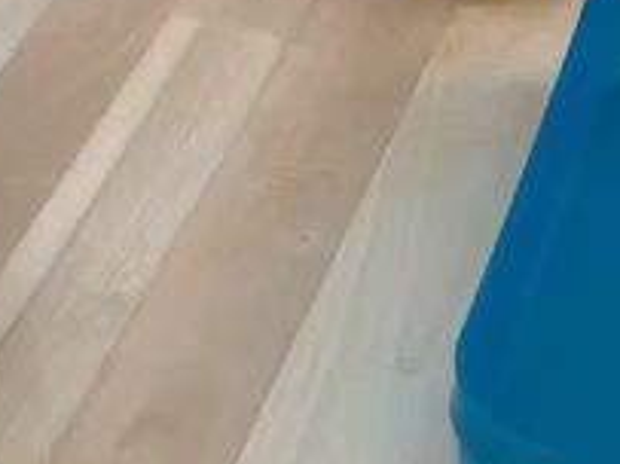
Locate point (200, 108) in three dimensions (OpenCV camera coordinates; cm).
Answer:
(-3.8, -4.1, 34.1)

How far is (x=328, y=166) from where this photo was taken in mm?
324

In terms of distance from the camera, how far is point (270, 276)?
0.298 m

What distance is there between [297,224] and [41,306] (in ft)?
0.270

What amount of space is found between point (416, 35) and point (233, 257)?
111mm

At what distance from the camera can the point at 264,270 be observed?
0.299 metres

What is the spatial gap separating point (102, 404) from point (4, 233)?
7.3cm

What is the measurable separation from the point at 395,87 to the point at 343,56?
0.023 m

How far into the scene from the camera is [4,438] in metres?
0.262

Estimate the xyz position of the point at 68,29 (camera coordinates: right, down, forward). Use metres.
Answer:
(-0.089, -0.074, 0.366)

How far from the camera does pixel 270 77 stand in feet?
1.146

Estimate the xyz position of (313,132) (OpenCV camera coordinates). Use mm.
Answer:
(0, -31, 333)

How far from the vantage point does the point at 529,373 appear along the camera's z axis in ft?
0.901

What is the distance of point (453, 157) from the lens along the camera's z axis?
1.068ft

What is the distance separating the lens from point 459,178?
0.320 meters

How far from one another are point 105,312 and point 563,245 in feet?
0.441

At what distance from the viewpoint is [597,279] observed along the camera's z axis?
29.5cm

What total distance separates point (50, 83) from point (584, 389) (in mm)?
204
